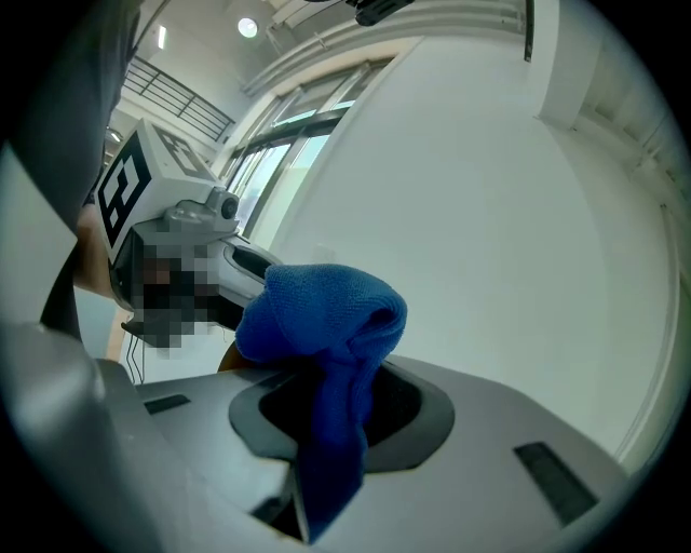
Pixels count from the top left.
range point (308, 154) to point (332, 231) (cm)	124
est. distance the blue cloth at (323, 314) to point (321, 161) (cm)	96
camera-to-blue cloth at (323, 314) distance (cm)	7
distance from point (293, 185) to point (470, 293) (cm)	158
